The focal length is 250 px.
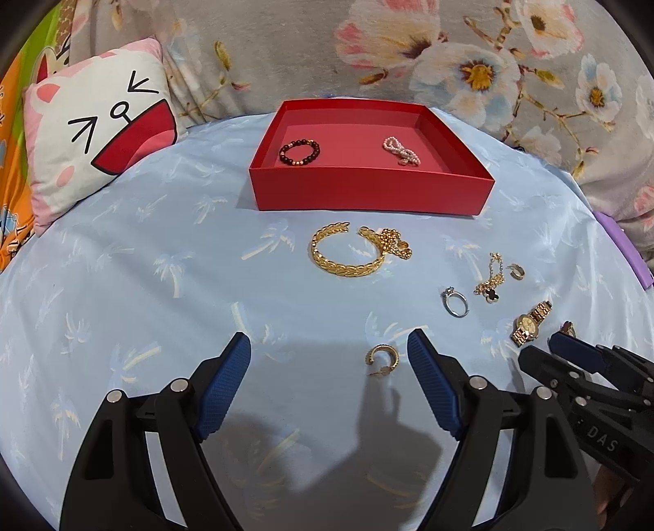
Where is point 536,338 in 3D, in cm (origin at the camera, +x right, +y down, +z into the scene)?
(16.7, 5.8, 14.2)

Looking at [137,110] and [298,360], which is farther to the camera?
[137,110]

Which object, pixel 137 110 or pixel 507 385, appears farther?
pixel 137 110

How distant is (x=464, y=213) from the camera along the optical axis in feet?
0.779

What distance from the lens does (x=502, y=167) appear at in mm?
318

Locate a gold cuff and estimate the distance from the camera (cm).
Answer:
[346, 255], 19.7 cm

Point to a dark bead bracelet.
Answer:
(299, 152)

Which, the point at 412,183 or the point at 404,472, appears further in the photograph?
the point at 412,183

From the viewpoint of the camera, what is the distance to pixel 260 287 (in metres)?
0.172

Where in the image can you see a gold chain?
[395,243]

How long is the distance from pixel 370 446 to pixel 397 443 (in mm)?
14

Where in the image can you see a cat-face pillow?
(94, 135)

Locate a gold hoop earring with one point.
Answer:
[381, 358]

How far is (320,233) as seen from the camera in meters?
0.213

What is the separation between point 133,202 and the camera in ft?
0.834

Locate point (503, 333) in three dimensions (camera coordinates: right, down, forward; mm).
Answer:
(130, 50, 148)

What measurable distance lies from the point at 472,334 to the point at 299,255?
14.2 cm

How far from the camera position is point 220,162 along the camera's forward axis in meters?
0.304

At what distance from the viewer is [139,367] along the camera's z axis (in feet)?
0.386

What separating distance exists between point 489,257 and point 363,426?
0.189m

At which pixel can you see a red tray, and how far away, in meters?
(368, 192), 0.221 meters

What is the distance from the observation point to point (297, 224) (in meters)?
0.225

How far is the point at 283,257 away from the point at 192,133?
42.7 centimetres
